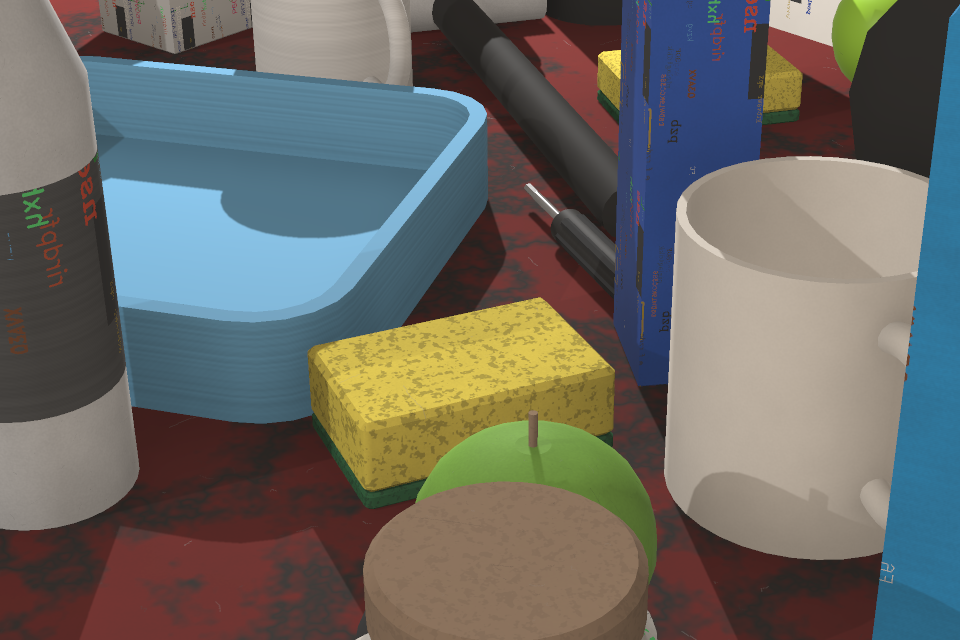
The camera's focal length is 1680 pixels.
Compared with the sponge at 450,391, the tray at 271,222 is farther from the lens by 18.2 cm.
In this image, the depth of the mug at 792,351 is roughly 47.9 cm.
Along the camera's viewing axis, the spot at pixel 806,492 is 50.0 cm out.
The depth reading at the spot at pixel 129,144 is 80.0 cm.
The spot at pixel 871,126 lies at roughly 55.8 cm from the camera.
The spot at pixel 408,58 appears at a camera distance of 77.1 cm.
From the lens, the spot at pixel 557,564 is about 32.2 cm away.
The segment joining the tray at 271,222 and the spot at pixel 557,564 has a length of 42.2 cm.
